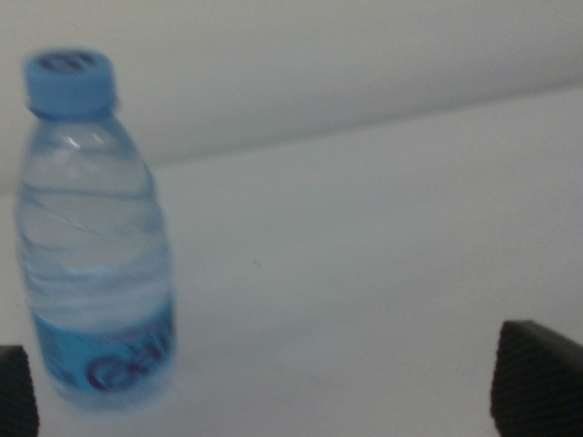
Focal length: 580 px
<question>As pictured, are the gripper fingers to the left or the right of the blue label?</question>
<answer>Right</answer>
<question>Does the gripper move toward the bottle when it travels right? True or false?</question>
<answer>False</answer>
<question>With a forward move of 0.25 metres, do the fingertips end up beyond where they'd be level with the blue label? True or false?</question>
<answer>True</answer>
